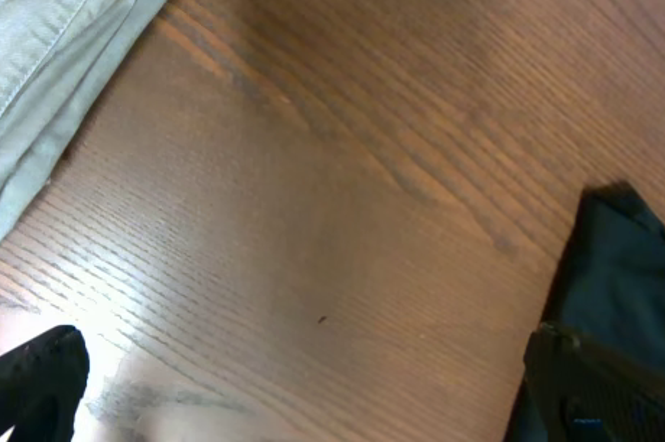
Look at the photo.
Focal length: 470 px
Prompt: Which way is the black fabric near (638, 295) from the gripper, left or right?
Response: I'm going with right.

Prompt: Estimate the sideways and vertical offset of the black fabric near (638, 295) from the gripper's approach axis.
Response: Move 262 millimetres to the right and 171 millimetres down.

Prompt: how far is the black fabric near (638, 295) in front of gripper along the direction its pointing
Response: 222 millimetres.

